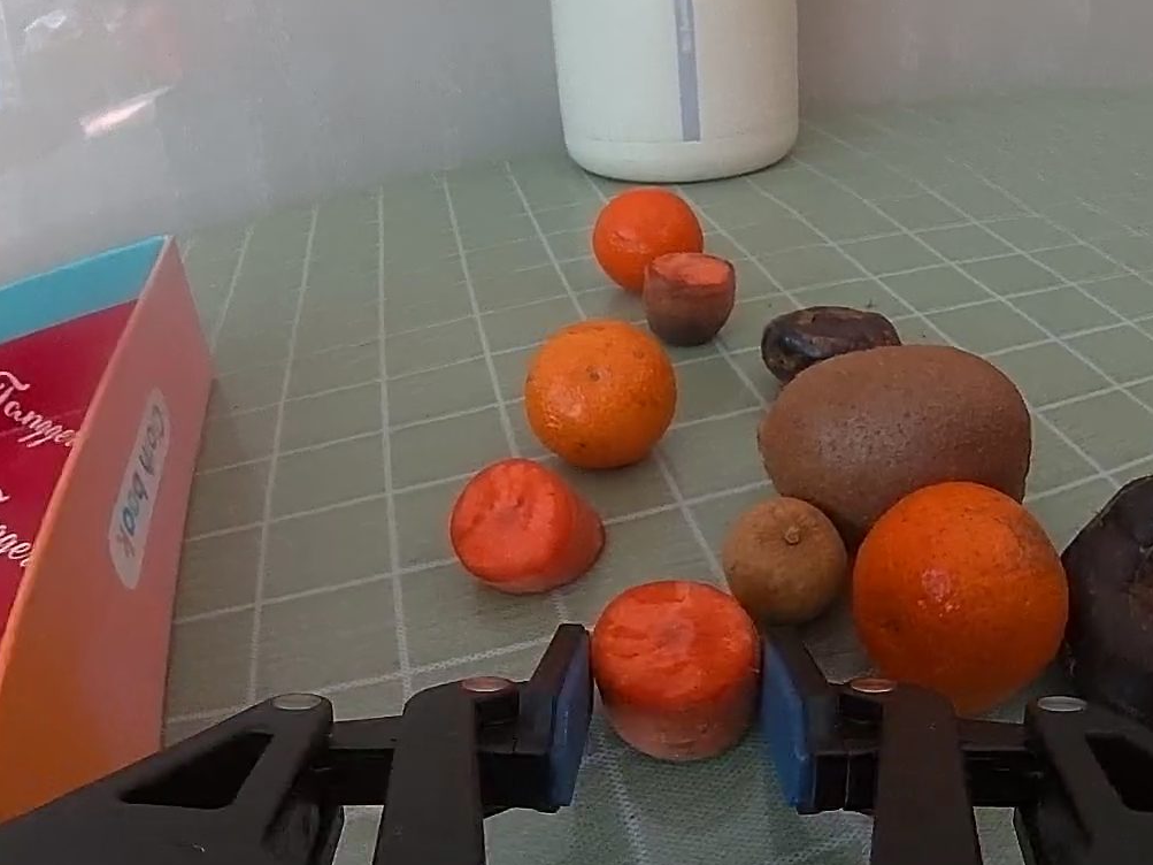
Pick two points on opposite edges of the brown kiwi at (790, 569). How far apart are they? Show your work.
Real size ≈ 2.6 cm
Endpoints: (745, 512), (823, 610)
Size in the image = √((823 - 745)² + (610 - 512)²) = 125 px
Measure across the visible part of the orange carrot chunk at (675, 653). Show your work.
Real size ≈ 3.2 cm
Endpoints: (675, 581), (675, 760)
Size in the image = 760 - 581 = 179 px
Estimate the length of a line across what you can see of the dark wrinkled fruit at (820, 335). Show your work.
Real size ≈ 3.6 cm
Endpoints: (762, 356), (882, 315)
Size in the image = √((882 - 762)² + (356 - 315)²) = 127 px
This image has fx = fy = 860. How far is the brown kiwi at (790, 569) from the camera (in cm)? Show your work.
Depth = focal length × real size / size in the image = 860 × 2.6 / 125 = 17.9 cm
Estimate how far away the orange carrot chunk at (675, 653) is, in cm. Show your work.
Depth = focal length × real size / size in the image = 860 × 3.2 / 179 = 15.4 cm
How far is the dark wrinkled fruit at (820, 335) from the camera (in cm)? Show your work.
Depth = focal length × real size / size in the image = 860 × 3.6 / 127 = 24.4 cm
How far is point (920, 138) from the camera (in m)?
0.463
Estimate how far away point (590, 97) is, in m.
0.402
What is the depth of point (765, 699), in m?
0.139
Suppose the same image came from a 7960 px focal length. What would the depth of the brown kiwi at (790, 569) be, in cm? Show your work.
Depth = focal length × real size / size in the image = 7960 × 2.6 / 125 = 165.6 cm
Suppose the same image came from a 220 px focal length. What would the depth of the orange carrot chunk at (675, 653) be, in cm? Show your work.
Depth = focal length × real size / size in the image = 220 × 3.2 / 179 = 3.9 cm
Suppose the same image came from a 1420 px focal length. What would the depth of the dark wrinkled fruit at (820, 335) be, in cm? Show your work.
Depth = focal length × real size / size in the image = 1420 × 3.6 / 127 = 40.3 cm
